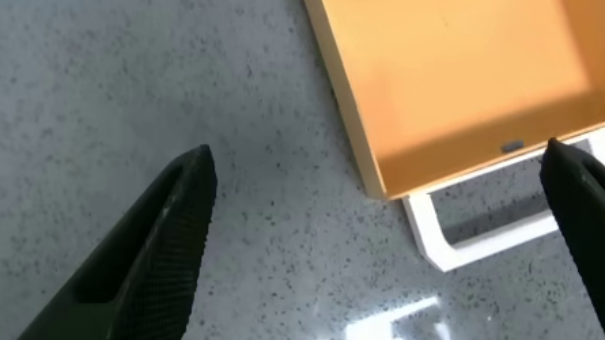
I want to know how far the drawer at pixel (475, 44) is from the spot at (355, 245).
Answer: Roughly 17.5 cm.
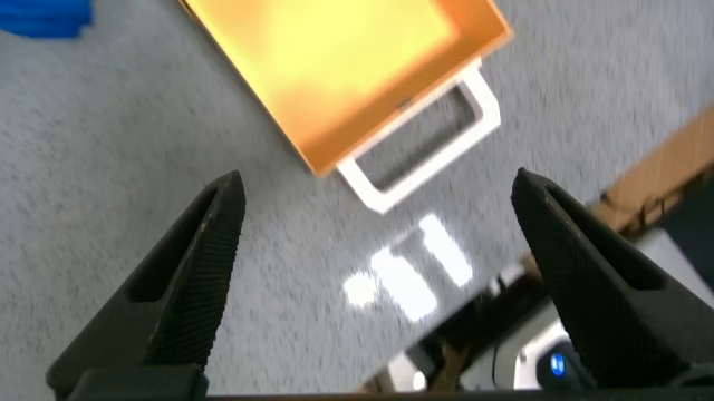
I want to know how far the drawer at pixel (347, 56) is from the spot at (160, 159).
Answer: Roughly 19.0 cm.
